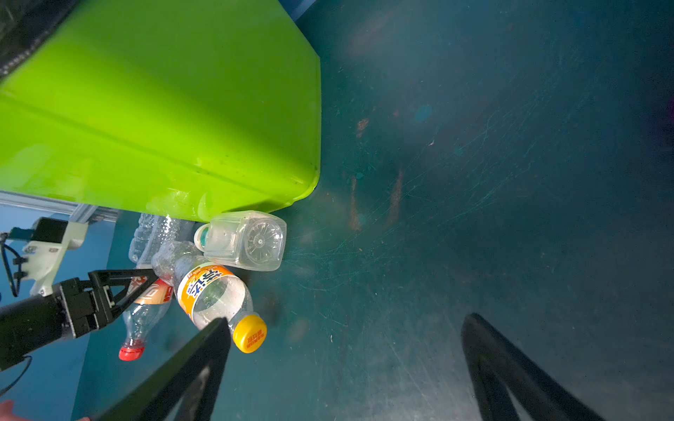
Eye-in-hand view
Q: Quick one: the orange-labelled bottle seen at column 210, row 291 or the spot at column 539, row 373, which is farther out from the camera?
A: My answer is the orange-labelled bottle seen at column 210, row 291.
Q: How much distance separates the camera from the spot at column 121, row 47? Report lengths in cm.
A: Approximately 13.7 cm.
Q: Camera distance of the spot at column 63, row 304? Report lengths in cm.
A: I'd say 28.0 cm.
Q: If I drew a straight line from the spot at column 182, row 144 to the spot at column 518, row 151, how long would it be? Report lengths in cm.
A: It comes to 25.5 cm.
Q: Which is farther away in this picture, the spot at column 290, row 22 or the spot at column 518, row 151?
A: I think the spot at column 290, row 22.
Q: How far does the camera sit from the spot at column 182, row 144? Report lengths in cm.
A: Depth: 18.0 cm.
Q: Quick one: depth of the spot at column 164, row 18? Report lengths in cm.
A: Its depth is about 16.0 cm.
